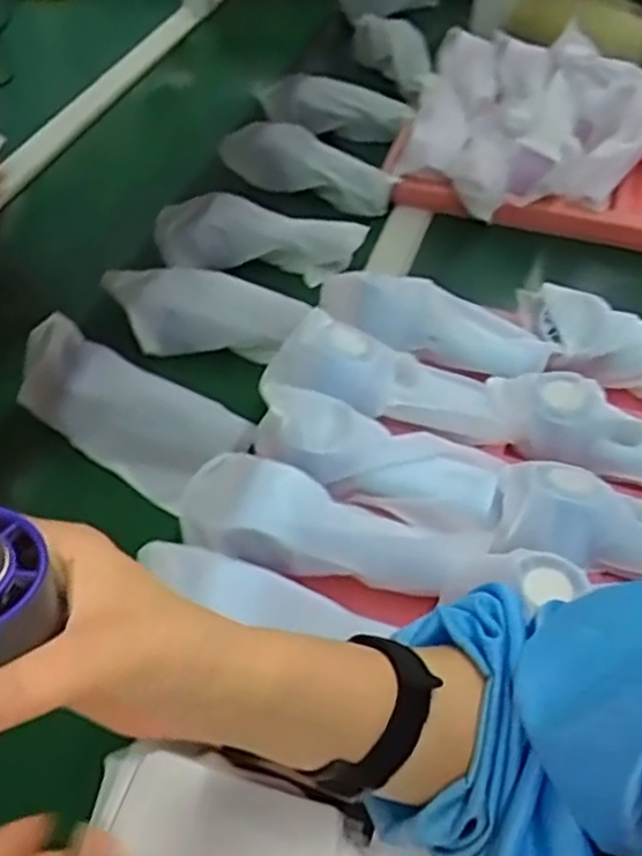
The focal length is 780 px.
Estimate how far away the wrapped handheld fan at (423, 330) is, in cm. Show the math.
Opposite edges: (336, 275), (530, 373)
Physical size ≈ 17.4 cm
Size in the image = √((530 - 336)² + (373 - 275)²) = 217 px
Distance from the camera = focal length · physical size / size in the image = 780 · 17.4 / 217 = 62.5 cm
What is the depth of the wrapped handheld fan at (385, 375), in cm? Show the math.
Opposite edges: (266, 367), (509, 426)
Physical size ≈ 18.9 cm
Size in the image = √((509 - 266)² + (426 - 367)²) = 250 px
Distance from the camera = focal length · physical size / size in the image = 780 · 18.9 / 250 = 59.0 cm
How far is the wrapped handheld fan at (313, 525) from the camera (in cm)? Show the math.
Opposite edges: (186, 487), (453, 571)
Physical size ≈ 18.2 cm
Size in the image = √((453 - 186)² + (571 - 487)²) = 280 px
Distance from the camera = focal length · physical size / size in the image = 780 · 18.2 / 280 = 50.7 cm
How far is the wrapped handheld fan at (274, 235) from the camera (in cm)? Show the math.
Opposite edges: (155, 220), (357, 250)
Physical size ≈ 20.1 cm
Size in the image = √((357 - 155)² + (250 - 220)²) = 204 px
Distance from the camera = focal length · physical size / size in the image = 780 · 20.1 / 204 = 76.9 cm
